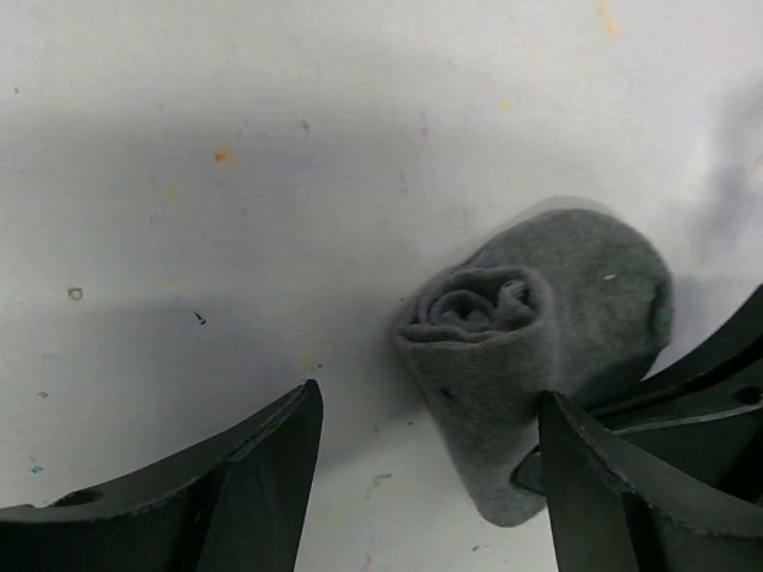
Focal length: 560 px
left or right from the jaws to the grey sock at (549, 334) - Right
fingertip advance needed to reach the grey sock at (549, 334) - 2 cm
